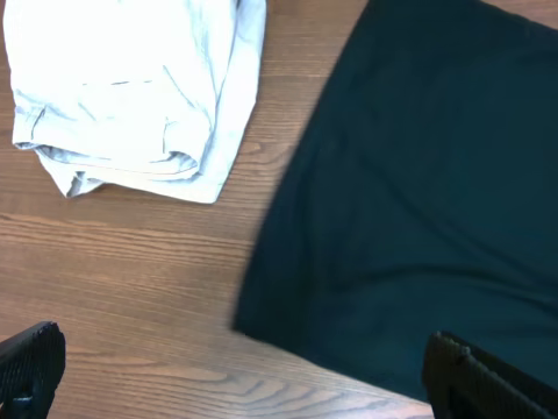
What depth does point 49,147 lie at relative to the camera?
0.400 meters

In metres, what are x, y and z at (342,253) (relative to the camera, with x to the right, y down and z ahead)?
(0.073, 0.051, 0.453)

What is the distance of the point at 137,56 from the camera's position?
0.412m

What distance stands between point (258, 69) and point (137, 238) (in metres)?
0.258

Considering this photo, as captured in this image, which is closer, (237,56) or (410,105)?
(237,56)

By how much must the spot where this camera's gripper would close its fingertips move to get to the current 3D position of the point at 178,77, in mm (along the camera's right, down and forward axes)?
(-97, -172, 293)

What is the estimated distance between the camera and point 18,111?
15.19 inches

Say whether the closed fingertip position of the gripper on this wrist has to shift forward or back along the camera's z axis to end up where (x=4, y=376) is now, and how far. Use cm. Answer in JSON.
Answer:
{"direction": "back", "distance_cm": 2.7}

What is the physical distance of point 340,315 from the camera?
44.6cm

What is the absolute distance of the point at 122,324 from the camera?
0.467 m

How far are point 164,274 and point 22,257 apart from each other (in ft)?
0.684

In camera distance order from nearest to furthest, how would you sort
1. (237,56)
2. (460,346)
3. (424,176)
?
(460,346) → (237,56) → (424,176)

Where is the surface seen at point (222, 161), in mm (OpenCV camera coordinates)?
(-66, -56, 433)

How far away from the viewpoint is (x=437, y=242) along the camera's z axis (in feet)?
1.462

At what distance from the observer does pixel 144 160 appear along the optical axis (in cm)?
39.6

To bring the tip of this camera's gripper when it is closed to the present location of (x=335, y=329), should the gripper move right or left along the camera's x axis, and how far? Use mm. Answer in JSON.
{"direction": "right", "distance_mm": 74}

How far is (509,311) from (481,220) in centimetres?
10.2

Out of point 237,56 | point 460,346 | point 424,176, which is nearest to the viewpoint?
point 460,346

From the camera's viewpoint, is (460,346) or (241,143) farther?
(241,143)

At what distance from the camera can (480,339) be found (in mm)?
431

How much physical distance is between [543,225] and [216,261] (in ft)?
1.221

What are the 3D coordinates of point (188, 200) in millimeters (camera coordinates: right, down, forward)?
(-106, -10, 435)

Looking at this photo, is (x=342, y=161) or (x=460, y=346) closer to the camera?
(x=460, y=346)

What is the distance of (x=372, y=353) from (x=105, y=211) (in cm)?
37.7

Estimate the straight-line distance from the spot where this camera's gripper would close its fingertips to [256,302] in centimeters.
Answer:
37.0

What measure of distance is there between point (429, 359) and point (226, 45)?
0.389m

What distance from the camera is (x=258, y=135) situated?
1.569 ft
